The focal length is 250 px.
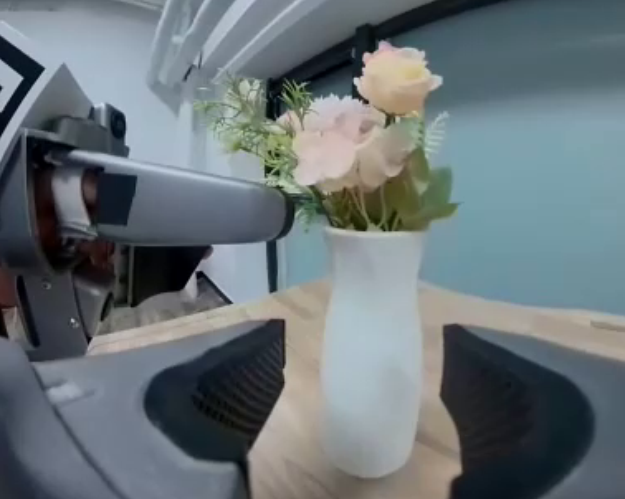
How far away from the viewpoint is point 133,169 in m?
0.097

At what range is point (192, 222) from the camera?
116 mm

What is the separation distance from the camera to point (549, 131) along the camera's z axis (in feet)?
1.730

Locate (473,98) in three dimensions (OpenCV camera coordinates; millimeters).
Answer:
(593, -553, 698)

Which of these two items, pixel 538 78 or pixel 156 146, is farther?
pixel 156 146

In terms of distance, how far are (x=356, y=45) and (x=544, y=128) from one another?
3.013 feet

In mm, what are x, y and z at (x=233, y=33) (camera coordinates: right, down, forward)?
(-572, -1359, 1256)

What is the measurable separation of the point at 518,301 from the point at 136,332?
110.6cm

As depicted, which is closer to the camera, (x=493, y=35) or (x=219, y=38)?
(x=493, y=35)

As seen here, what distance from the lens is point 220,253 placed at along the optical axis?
2045mm

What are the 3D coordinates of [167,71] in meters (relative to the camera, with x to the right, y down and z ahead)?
(-1.341, -1.477, 1.753)

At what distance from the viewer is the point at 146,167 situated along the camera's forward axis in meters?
0.101

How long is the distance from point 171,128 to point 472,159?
2.600m

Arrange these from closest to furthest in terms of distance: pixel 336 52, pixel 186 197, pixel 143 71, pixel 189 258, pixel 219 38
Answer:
pixel 186 197 → pixel 189 258 → pixel 336 52 → pixel 219 38 → pixel 143 71

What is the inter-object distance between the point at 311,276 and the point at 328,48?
1.410 metres

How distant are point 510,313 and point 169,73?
269.5 centimetres

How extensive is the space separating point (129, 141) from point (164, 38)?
43.70 inches

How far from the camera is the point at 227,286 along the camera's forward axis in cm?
205.7

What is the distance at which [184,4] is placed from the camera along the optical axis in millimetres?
911

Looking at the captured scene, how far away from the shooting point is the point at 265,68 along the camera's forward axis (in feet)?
4.576

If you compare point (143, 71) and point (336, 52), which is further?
point (143, 71)

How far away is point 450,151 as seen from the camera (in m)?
0.827

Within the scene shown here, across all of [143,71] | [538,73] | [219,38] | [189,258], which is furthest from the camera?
[143,71]
